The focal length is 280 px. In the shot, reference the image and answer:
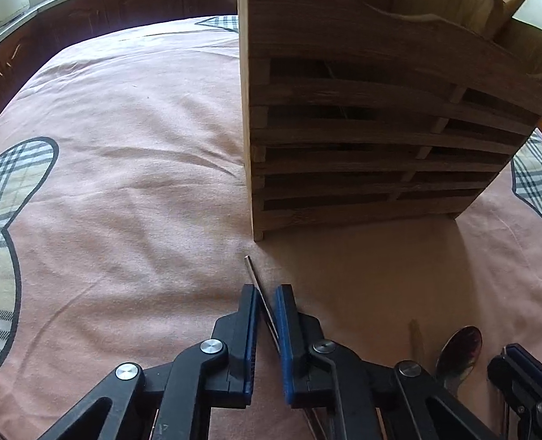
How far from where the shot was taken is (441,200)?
0.498 feet

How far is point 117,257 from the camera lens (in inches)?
5.54

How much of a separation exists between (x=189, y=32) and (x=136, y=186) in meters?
0.278

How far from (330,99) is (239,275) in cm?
9.8

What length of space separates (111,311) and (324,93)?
0.141 meters

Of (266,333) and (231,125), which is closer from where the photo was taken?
(266,333)

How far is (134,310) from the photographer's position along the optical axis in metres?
0.126

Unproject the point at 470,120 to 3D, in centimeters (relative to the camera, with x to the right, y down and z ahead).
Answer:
(8.7, -4.3, 9.2)

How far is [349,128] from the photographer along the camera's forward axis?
9.5 cm

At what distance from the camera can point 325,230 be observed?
0.527 feet

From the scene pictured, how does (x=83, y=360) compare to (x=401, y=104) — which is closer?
(x=401, y=104)

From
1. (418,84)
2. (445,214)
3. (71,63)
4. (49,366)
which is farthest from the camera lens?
(71,63)

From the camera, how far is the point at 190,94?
0.727 feet

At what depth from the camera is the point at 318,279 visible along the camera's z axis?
0.145m

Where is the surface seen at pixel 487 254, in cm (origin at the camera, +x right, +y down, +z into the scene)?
(16.2, 2.5, 16.1)

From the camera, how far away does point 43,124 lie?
0.204 meters

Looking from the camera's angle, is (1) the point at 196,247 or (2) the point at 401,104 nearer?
(2) the point at 401,104

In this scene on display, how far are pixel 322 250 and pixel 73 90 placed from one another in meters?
0.316

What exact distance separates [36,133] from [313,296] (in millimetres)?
296

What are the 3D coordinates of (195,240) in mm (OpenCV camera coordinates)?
(-42, 11, 151)

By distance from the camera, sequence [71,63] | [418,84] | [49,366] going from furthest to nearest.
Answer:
[71,63], [49,366], [418,84]

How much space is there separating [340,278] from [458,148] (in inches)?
3.71

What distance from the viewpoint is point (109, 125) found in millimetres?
199
